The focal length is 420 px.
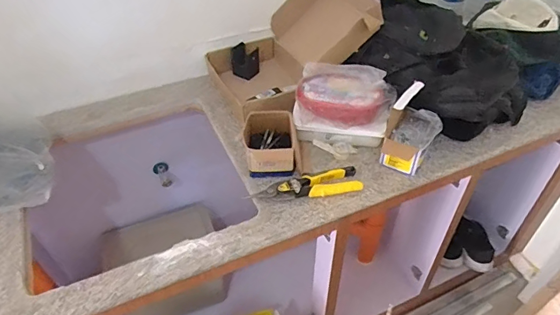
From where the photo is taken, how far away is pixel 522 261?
1.610 meters

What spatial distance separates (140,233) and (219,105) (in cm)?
54.0

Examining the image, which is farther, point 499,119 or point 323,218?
point 499,119

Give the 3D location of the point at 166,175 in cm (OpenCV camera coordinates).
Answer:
(-34.0, 5.5, 125.8)

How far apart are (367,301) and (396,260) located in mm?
203

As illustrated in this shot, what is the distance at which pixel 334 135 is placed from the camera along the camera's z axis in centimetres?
93.1

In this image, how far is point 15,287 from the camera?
720mm

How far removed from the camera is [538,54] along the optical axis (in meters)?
1.030

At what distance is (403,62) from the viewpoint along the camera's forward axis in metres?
0.967

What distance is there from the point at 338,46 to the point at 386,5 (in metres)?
0.167

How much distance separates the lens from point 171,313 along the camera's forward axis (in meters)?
1.420

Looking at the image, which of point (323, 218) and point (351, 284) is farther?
point (351, 284)

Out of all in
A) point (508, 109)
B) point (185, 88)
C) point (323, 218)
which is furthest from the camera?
point (185, 88)

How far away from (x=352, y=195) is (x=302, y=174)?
11.2 centimetres

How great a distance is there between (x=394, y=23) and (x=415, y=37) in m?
0.063

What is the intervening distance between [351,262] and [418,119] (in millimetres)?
844

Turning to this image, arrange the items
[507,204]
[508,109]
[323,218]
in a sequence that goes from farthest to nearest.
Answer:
[507,204]
[508,109]
[323,218]

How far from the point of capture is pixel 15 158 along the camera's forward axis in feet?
2.724

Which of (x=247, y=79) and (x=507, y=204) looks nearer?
(x=247, y=79)

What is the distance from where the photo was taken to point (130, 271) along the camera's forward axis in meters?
0.737

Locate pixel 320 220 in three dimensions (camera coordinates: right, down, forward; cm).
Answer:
(7.9, 12.3, 81.9)

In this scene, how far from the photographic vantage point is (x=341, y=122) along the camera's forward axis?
0.904 meters

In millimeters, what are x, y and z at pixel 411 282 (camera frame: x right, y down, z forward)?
(453, 431, 1459)
